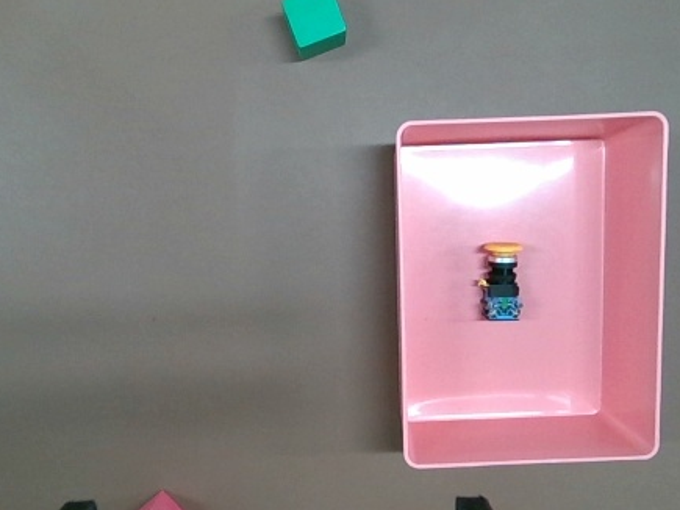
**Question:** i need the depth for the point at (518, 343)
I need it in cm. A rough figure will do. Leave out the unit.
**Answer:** 66

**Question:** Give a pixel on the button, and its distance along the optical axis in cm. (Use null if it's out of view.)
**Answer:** (499, 283), 63 centimeters

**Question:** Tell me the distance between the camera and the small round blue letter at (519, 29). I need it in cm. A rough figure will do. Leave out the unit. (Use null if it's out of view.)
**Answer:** null

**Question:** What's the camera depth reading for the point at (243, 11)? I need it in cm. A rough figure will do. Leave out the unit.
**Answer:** 63

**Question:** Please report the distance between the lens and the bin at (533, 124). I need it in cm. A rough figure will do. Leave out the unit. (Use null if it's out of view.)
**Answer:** 57

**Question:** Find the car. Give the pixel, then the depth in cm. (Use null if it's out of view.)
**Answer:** null

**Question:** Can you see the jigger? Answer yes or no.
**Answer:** no

